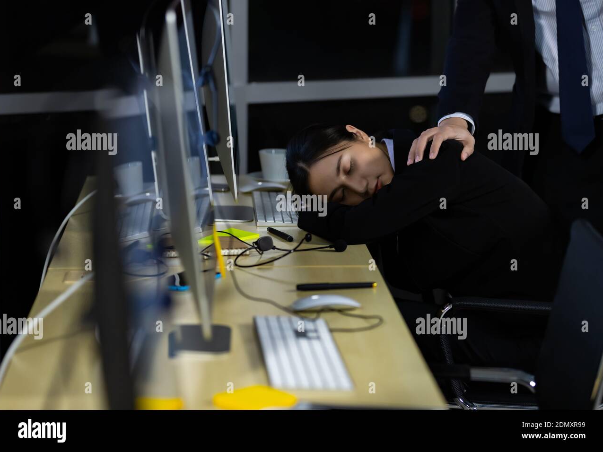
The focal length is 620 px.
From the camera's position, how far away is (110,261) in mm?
647

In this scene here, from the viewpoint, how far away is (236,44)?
283cm

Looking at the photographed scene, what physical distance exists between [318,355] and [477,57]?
139 cm

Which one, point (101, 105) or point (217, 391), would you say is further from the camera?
point (217, 391)

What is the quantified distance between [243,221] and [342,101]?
1289mm

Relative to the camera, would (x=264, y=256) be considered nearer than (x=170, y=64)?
No

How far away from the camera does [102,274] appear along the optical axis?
0.64 m

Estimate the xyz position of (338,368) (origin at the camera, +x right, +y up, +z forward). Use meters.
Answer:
(0.06, -0.22, 0.98)

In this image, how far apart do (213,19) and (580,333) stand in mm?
1132

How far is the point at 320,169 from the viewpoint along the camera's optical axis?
1755mm

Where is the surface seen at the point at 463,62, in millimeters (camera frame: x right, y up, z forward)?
(529, 536, 2039)

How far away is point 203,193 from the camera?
3.95ft

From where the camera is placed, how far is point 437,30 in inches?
120

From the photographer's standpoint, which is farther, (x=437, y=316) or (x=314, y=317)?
(x=437, y=316)

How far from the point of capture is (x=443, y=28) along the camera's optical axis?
3.05 metres

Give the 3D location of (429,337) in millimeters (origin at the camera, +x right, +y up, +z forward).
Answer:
(325, -284, 1588)

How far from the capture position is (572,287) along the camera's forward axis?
1.08 m

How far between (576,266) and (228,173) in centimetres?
91

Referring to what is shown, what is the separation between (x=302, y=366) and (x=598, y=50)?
5.11 feet

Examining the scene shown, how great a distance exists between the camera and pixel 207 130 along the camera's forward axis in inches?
73.9

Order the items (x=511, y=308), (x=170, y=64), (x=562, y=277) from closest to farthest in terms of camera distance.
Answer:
(x=170, y=64) → (x=562, y=277) → (x=511, y=308)

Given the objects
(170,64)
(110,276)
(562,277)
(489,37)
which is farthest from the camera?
(489,37)

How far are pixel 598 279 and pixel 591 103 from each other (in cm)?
115
